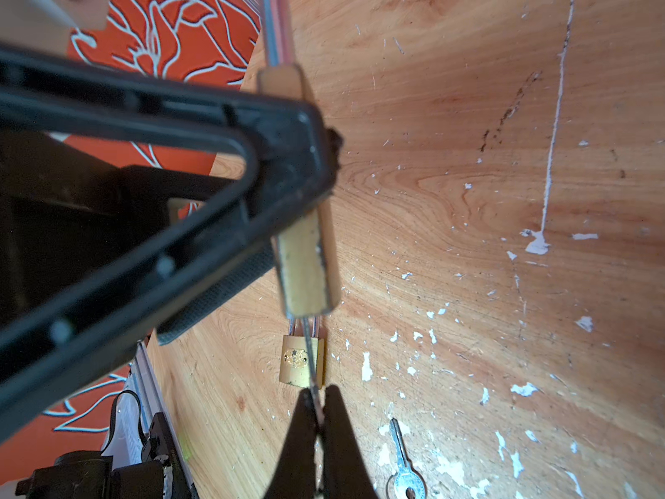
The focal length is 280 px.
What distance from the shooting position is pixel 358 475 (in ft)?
0.204

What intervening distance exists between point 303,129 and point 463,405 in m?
0.188

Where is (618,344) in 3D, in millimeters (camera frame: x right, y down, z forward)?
(136, 42, 141)

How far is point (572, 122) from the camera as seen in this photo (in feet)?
0.570

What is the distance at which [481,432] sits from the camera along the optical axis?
167 mm

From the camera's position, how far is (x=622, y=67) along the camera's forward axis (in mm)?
164

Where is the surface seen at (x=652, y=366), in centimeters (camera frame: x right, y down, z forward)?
(14.2, 4.9, 13.3)

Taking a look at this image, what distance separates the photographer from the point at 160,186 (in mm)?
102

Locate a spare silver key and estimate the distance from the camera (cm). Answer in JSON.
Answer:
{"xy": [403, 462], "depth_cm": 19.0}

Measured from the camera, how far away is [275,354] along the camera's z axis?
0.299 meters

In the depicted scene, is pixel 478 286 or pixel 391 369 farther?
pixel 391 369

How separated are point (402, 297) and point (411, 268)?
2.3cm

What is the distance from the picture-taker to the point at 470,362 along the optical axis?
18.0 cm

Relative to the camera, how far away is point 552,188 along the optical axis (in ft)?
0.567

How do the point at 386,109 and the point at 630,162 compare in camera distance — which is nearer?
the point at 630,162

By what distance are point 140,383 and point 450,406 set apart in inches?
22.77

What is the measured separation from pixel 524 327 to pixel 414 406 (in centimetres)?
8.5

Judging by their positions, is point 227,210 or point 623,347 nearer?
point 227,210
